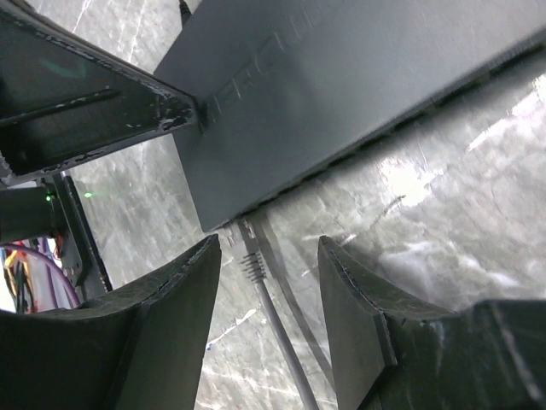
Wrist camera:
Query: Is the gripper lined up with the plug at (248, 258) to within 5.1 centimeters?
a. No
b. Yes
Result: b
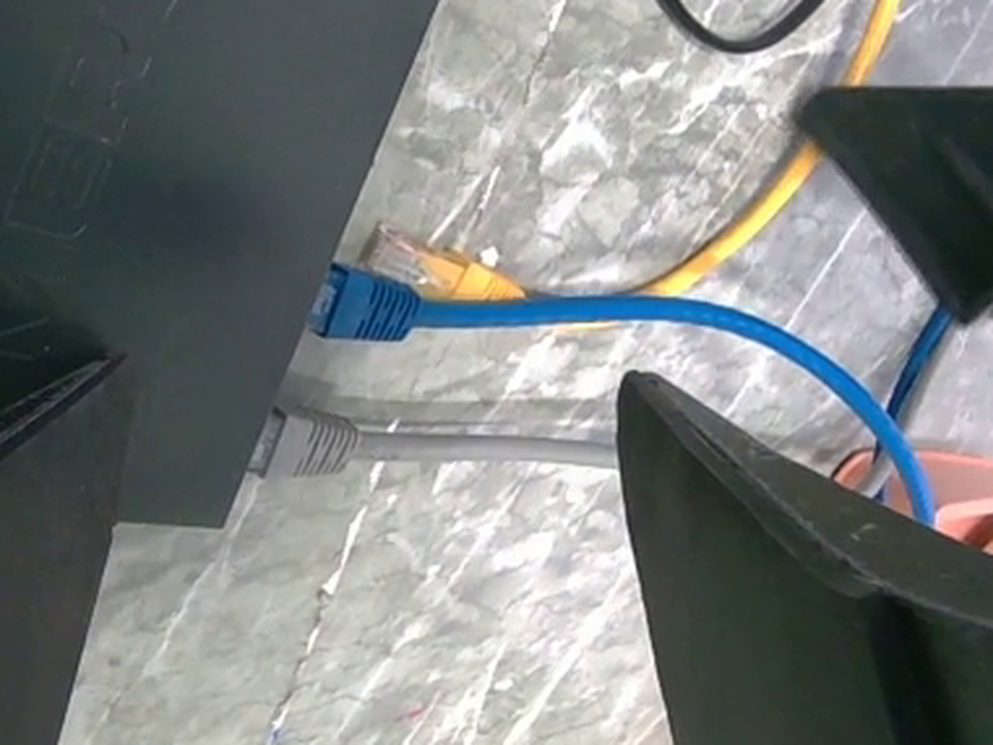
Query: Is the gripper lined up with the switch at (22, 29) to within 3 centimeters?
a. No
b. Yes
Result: a
